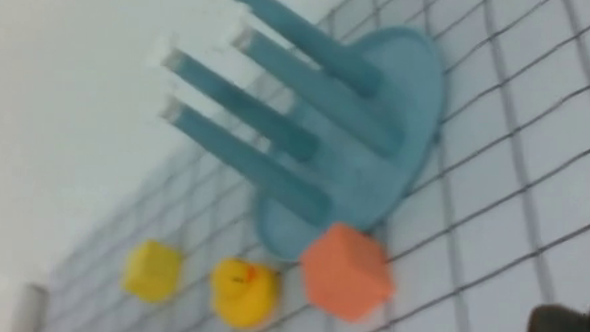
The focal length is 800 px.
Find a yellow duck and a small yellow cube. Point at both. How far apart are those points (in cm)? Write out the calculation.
Yellow duck: at (244, 286), depth ≈ 50.1 cm
Small yellow cube: at (152, 269), depth ≈ 64.6 cm
Difference across the image ≈ 7.7 cm
Depth difference = 64.6 − 50.1 = 14.5 cm
Straight-line distance = √(difference across the image² + depth difference²) = √(7.7² + 14.5²) = 16.4 cm
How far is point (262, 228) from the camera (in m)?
0.554
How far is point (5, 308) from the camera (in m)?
0.953
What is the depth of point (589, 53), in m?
0.395
